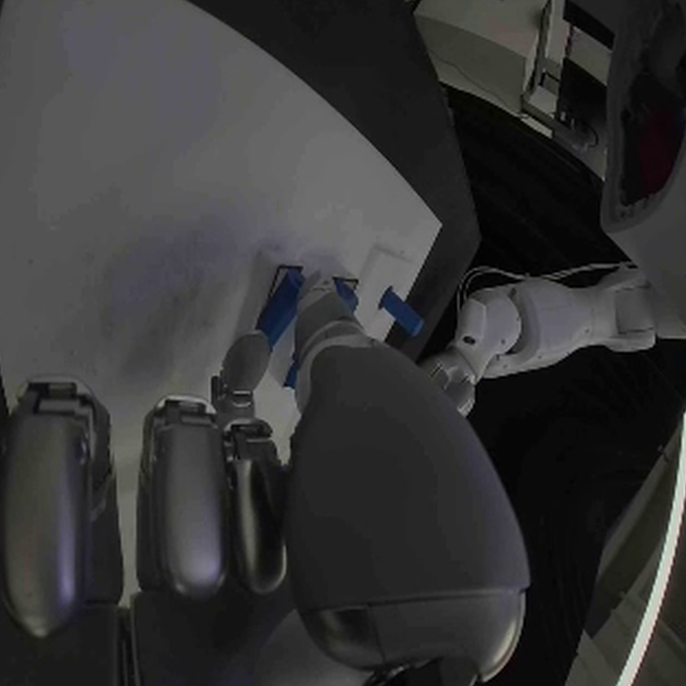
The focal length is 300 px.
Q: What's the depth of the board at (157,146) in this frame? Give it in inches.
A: 3.1
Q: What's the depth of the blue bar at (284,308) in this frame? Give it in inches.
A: 5.8
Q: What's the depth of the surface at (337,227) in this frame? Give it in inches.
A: 7.4
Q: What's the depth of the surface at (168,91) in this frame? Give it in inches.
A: 2.9
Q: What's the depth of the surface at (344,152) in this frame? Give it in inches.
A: 6.3
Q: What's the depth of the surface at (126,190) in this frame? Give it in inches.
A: 3.0
